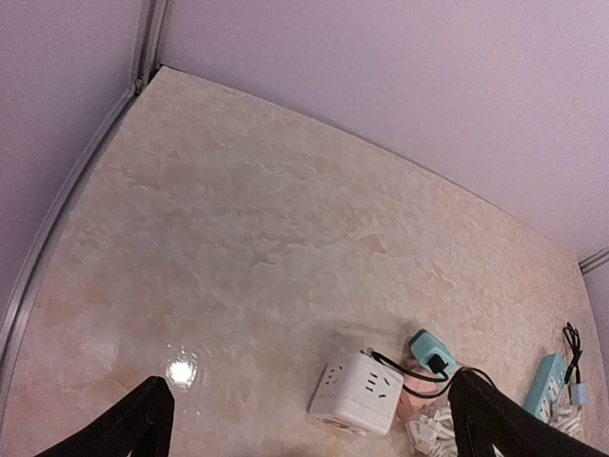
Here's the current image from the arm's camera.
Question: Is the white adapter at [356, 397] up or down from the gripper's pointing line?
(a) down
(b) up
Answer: a

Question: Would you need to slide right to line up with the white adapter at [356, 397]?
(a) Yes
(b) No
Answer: a

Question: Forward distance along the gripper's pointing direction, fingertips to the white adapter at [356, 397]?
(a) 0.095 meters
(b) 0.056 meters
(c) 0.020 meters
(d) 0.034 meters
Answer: a

